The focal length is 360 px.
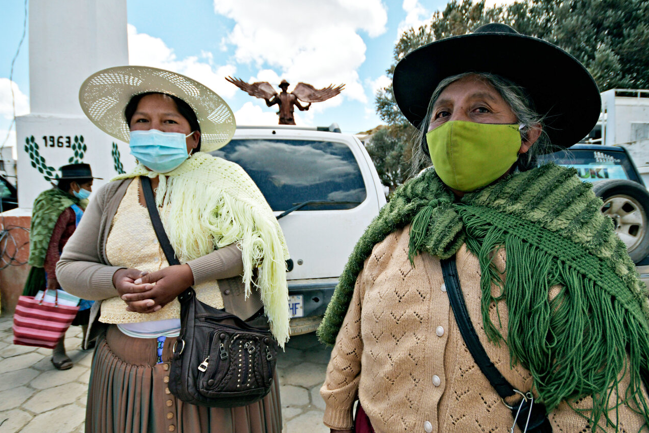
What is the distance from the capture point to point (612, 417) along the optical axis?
2.49ft

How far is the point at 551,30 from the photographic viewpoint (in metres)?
15.0

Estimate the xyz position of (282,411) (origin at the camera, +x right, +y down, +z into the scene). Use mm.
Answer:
(-310, 1460, 2696)

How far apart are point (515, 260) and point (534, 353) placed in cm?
21

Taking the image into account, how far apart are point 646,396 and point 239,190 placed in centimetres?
146

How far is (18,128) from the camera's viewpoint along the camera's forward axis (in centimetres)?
444

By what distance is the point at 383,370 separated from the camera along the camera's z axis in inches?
41.7

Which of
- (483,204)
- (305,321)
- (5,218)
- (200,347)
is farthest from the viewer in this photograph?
(5,218)

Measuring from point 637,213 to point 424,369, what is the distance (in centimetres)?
349

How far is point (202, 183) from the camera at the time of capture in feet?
5.20

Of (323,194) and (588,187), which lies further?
(323,194)

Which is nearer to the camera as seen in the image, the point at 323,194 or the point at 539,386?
the point at 539,386

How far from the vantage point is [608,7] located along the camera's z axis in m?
13.6

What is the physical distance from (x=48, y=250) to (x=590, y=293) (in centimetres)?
361

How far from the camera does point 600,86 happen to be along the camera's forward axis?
517 inches

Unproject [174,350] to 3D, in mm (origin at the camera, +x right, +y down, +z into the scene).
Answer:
(-548, 489, 1324)

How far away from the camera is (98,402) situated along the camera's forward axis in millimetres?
1470

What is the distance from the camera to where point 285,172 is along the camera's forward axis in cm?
294

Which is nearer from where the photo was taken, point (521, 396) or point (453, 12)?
point (521, 396)

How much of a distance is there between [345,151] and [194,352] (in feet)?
7.26

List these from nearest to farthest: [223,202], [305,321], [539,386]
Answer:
[539,386], [223,202], [305,321]

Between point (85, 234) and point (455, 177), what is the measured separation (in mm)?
1449

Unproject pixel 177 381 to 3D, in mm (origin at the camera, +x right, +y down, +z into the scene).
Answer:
(-526, 591, 1296)
